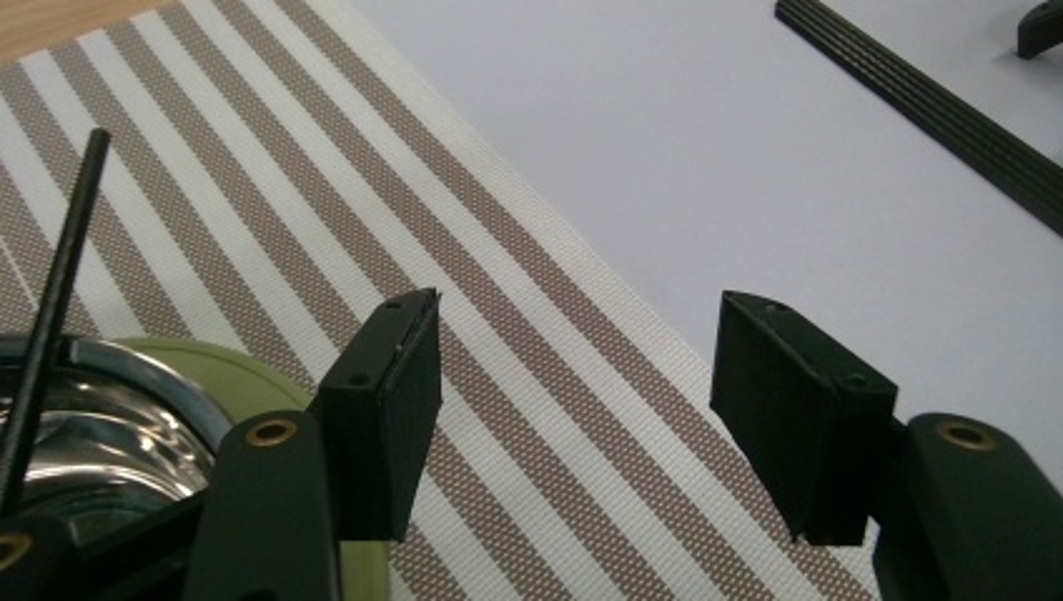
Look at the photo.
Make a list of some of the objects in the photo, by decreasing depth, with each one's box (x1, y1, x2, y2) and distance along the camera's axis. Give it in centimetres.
1. black ridged strip: [775, 0, 1063, 235]; 23.1 cm
2. striped placemat: [0, 0, 875, 598]; 20.9 cm
3. green plate: [118, 338, 389, 601]; 16.8 cm
4. shiny metal bowl: [0, 336, 231, 543]; 13.6 cm
5. thin black stick: [0, 130, 110, 516]; 11.0 cm
6. black plastic part: [181, 411, 341, 601]; 6.5 cm

